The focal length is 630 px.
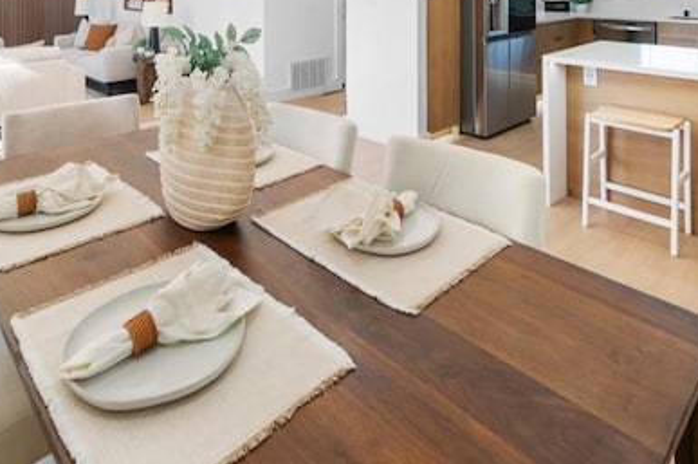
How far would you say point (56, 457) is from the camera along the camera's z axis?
0.82 meters

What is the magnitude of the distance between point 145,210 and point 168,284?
1.78ft

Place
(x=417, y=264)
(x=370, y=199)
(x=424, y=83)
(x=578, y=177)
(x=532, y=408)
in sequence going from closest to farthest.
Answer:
(x=532, y=408), (x=417, y=264), (x=370, y=199), (x=578, y=177), (x=424, y=83)

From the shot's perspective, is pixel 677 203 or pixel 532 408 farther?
pixel 677 203

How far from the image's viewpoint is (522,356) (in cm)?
100

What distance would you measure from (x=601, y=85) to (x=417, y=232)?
2.86 m

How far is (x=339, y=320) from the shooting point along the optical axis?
111 centimetres

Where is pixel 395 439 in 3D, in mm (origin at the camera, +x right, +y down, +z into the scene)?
(59, 264, 834)

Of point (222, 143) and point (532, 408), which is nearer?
point (532, 408)

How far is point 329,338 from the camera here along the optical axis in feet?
3.46

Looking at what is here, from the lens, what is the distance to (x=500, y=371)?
0.97 metres

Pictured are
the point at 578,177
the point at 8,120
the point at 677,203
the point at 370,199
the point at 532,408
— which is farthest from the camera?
the point at 578,177

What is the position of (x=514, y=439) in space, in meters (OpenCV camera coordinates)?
(0.21, 0.26, 0.84)

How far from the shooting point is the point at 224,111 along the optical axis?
1.38 metres

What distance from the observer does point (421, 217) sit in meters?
1.48

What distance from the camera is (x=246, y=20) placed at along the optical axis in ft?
22.4

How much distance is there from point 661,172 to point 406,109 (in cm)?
223

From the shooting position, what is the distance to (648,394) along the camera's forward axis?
0.93 metres

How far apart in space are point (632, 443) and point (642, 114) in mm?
2966

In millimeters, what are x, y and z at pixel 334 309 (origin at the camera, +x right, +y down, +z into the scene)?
(-26, 137, 1144)

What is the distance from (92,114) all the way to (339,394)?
2.10 m

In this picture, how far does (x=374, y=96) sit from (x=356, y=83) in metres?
0.25

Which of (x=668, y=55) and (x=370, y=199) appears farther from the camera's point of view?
(x=668, y=55)
